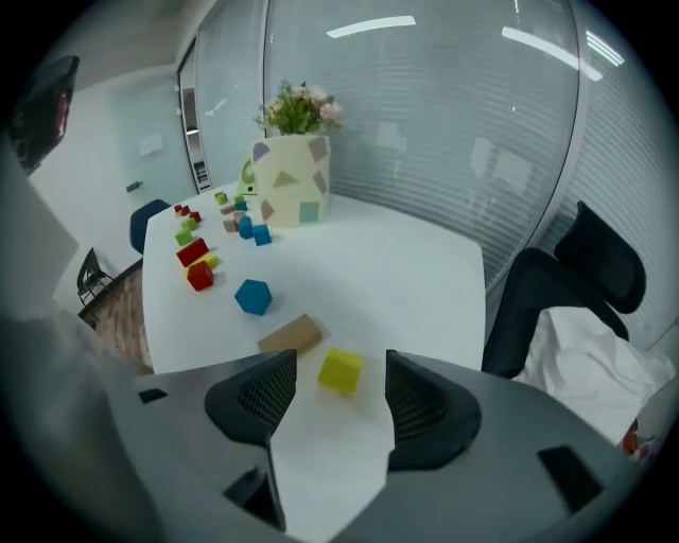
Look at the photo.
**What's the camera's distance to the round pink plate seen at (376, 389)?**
Not in the image

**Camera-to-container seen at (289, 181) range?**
Approx. 28.0 cm

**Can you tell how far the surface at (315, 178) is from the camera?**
Approx. 30.0 cm

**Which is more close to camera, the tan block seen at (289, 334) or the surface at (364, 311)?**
The tan block seen at (289, 334)

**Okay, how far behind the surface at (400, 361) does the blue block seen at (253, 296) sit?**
Approx. 9.6 cm

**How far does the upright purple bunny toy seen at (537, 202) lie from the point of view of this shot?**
Not in view

